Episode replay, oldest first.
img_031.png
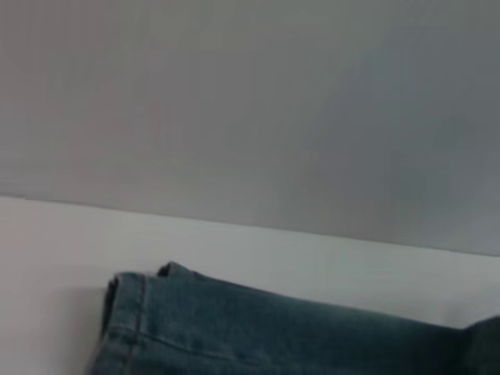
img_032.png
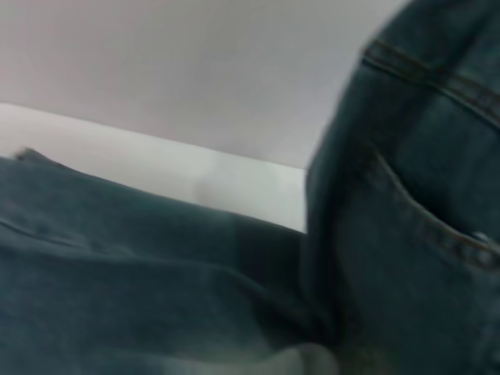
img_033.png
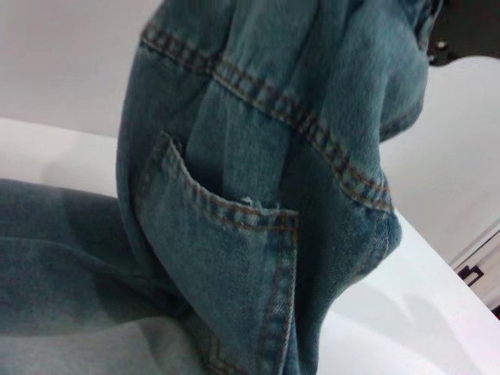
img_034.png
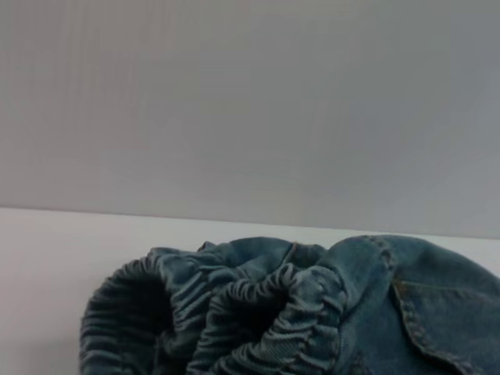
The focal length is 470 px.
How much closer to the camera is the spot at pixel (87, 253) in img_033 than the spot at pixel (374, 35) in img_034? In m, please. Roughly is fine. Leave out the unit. 0.05
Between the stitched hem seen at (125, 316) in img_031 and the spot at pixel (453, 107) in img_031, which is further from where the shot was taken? spot at pixel (453, 107) in img_031
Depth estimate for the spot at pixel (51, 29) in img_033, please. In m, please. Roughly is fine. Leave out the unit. 0.32
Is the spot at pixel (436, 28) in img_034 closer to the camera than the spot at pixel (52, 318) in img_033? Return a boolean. false
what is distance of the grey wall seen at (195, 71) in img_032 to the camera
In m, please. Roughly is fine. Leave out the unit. 0.33
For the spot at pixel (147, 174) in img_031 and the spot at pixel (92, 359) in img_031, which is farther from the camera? spot at pixel (147, 174) in img_031
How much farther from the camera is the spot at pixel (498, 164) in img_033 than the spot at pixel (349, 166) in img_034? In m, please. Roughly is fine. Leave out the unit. 0.37
